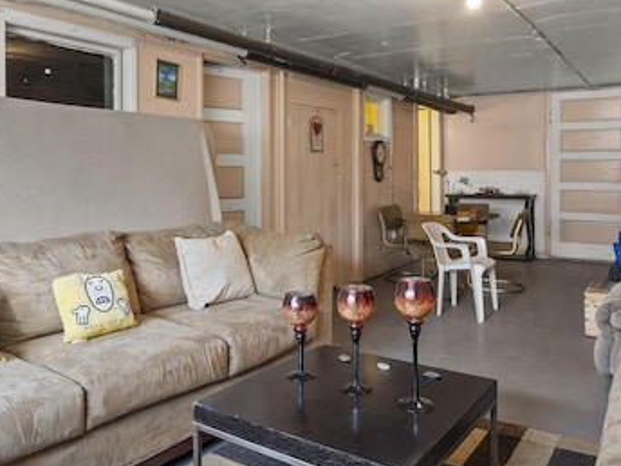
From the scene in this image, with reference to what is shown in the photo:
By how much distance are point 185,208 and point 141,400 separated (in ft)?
5.57

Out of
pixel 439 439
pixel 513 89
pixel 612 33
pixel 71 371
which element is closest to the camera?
pixel 439 439

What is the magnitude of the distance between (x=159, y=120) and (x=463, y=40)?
267cm

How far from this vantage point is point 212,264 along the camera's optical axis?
3.22 meters

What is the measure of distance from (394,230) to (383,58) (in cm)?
197

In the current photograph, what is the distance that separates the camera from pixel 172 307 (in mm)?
3143

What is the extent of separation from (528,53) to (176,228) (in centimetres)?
373

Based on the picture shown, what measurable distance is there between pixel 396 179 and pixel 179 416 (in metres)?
5.05

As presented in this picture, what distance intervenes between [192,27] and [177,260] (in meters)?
1.50

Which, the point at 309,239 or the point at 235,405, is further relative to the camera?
the point at 309,239

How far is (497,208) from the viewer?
316 inches

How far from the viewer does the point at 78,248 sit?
2868 millimetres

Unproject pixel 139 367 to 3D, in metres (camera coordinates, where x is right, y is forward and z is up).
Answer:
(-0.67, 2.28, -0.52)

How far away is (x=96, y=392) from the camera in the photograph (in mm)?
2120

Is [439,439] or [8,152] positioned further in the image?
[8,152]

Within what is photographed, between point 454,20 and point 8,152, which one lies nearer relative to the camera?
point 8,152

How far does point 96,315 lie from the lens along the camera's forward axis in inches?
101

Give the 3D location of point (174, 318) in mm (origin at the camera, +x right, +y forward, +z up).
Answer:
(-684, 2900, -424)

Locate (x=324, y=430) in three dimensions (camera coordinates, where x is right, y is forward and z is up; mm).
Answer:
(42, 1753, -590)

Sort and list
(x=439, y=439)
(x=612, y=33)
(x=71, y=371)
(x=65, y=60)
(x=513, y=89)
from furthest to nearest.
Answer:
(x=513, y=89) → (x=612, y=33) → (x=65, y=60) → (x=71, y=371) → (x=439, y=439)

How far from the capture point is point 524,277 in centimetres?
646

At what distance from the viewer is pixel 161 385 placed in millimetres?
2328

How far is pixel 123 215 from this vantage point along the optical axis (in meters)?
3.41
